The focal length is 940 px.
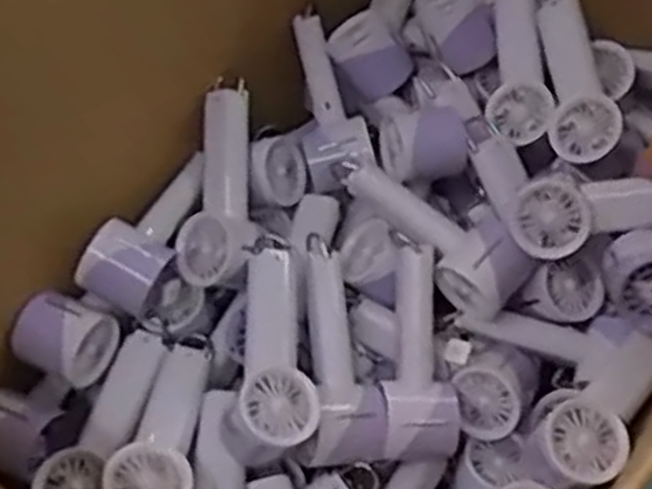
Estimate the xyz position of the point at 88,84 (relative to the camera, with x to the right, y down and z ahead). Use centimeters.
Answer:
(-19.5, -13.2, 78.7)

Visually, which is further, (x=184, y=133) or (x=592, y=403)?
(x=184, y=133)

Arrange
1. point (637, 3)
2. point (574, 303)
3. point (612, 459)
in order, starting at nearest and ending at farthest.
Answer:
point (612, 459)
point (574, 303)
point (637, 3)

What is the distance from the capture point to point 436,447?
0.76 meters

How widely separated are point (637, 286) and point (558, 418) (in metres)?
0.12

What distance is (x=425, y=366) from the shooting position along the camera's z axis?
772 mm

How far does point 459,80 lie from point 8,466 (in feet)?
1.69

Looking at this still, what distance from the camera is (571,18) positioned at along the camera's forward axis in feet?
2.76

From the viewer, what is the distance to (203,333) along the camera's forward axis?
833 mm

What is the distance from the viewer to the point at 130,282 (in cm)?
78.6

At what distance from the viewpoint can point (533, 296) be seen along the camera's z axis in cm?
79.1

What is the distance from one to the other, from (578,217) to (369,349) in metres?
0.22

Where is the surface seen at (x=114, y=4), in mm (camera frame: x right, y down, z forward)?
(-161, -183, 729)

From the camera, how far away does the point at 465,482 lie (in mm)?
797

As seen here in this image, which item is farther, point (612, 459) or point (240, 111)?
point (240, 111)

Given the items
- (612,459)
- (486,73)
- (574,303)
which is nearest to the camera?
(612,459)

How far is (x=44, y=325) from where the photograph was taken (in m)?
0.78

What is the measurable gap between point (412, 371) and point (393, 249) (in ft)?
0.36

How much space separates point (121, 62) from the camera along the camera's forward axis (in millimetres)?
793

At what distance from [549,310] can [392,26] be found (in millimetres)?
308

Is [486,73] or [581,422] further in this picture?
[486,73]

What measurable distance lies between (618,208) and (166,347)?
39.4 centimetres

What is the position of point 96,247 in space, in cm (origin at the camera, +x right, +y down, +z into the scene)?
(-18.4, 0.2, 76.8)
